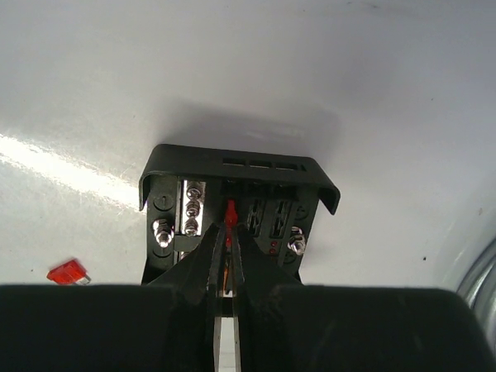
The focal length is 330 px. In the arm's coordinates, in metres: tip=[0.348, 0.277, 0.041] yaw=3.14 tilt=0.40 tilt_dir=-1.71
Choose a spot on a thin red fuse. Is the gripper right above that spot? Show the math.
Thin red fuse: at (230, 215)
Where the gripper would land: (220, 197)
Error right in the picture ~ 0.004 m
Error up in the picture ~ 0.006 m, ignoring height (the point only appears below the landing spot because of the viewpoint)
Picture right, in the arm's axes = (cos(yaw), sin(yaw)) = (cos(3.14), sin(3.14)) = (-1.000, 0.002)
Picture up, in the arm's axes = (-sin(yaw), cos(yaw)) = (-0.002, -1.000)
Move = error right * picture right + error up * picture up = 0.004 * (-1.000, 0.002) + 0.006 * (-0.002, -1.000) = (-0.004, -0.006) m
Target = tip + move = (0.348, 0.277) + (-0.004, -0.006) = (0.344, 0.271) m
Length of the move = sqrt((-0.004)**2 + (-0.006)**2) = 0.007 m
Lined up (within 0.02 m)? 0.007 < 0.02, so yes
